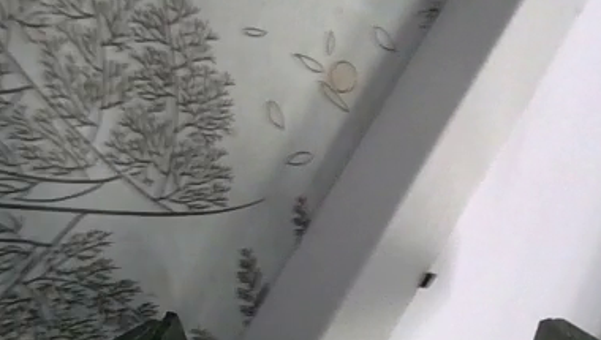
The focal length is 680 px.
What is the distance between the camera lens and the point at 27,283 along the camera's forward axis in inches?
5.39

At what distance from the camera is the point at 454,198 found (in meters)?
0.155

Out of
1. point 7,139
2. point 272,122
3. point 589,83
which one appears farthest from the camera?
point 589,83

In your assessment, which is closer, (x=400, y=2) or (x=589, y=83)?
(x=400, y=2)

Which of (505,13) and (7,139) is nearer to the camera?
(7,139)

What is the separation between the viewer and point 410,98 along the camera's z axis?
0.164 m

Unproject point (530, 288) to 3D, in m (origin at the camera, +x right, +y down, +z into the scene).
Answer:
(0.071, 0.036, 0.201)

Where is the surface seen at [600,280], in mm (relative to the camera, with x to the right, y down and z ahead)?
(100, 37, 216)

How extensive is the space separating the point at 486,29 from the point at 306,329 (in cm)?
8.0

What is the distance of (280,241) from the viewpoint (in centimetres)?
16.3

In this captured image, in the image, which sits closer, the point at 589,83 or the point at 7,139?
the point at 7,139

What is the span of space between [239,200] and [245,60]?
0.031 meters

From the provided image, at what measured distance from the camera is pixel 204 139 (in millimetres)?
149

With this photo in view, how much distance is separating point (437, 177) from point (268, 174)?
0.126 feet

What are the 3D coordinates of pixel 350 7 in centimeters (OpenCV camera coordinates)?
(1.2, -3.7, 16.0)

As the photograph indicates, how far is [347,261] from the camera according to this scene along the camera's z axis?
147 millimetres

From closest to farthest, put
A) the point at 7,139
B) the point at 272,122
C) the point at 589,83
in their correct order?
the point at 7,139 < the point at 272,122 < the point at 589,83

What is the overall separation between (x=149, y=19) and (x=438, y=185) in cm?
6.9

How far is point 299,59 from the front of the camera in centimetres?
15.6

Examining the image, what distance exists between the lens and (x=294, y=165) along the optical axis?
0.528 ft

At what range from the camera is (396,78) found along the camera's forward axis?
6.69 inches
